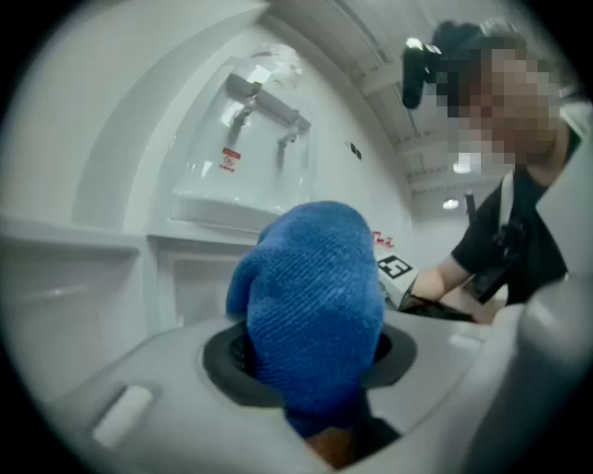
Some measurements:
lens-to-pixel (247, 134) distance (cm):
24.0
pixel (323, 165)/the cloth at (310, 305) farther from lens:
pixel (323, 165)
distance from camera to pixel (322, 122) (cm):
86.0
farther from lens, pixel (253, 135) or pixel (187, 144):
pixel (253, 135)
